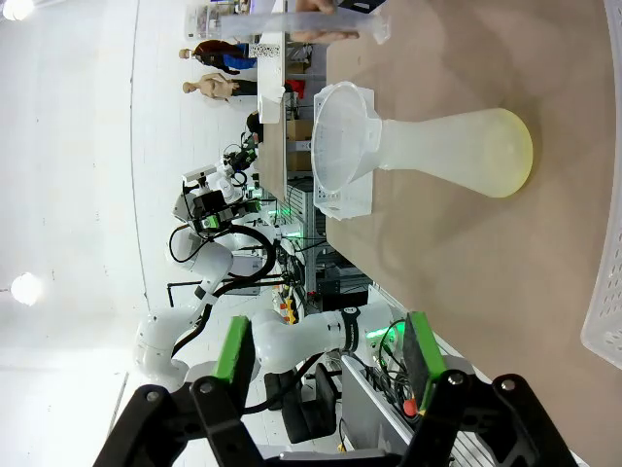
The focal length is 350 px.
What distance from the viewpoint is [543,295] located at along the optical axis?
0.326 meters

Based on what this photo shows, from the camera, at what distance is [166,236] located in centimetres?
484.6

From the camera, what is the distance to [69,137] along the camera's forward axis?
406.2 centimetres

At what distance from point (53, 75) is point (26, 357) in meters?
3.981

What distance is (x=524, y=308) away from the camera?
355 mm

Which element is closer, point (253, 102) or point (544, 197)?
point (544, 197)

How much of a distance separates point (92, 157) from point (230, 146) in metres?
2.045

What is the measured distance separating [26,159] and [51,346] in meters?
2.735

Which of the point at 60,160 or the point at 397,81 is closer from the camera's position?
the point at 397,81

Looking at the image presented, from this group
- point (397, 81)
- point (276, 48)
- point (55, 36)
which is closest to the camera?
point (397, 81)

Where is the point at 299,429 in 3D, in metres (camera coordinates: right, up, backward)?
(-0.104, -1.453, -2.415)

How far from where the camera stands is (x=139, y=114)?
14.242 ft

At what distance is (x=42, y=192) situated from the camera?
406.8 cm

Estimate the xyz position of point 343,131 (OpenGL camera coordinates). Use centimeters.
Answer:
(2.9, 10.3, -33.2)

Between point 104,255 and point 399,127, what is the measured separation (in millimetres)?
5329

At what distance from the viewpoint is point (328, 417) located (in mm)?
2393

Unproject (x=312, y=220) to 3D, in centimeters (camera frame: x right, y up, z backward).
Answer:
(-0.6, 9.9, -199.7)

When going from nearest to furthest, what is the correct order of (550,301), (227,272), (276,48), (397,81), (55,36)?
(550,301), (397,81), (227,272), (276,48), (55,36)

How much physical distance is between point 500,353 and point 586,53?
0.365m

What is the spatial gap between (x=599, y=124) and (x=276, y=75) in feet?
5.825

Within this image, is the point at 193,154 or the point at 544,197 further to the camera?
the point at 193,154

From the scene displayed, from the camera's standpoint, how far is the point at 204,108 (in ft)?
15.117

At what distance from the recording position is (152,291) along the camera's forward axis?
16.172 ft
